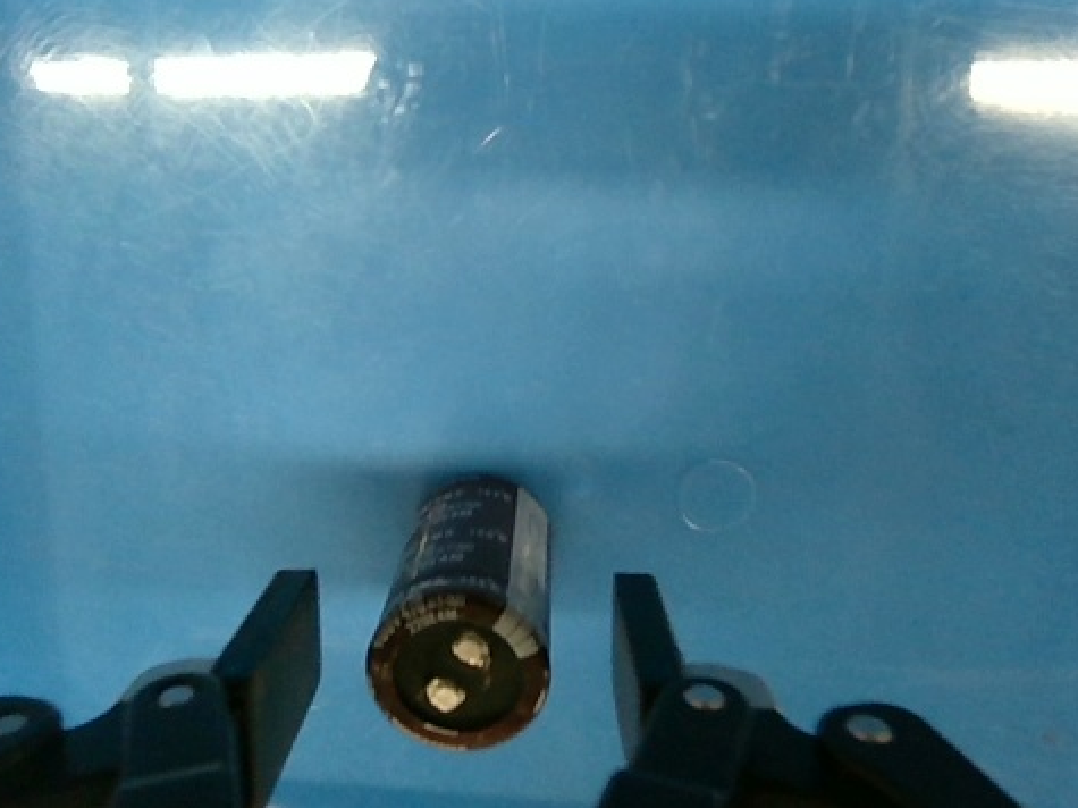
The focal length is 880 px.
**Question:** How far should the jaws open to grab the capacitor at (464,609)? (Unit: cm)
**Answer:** 2.8 centimetres

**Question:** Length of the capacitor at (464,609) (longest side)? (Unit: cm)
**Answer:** 5.1 centimetres

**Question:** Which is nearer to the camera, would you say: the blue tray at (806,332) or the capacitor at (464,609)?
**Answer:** The capacitor

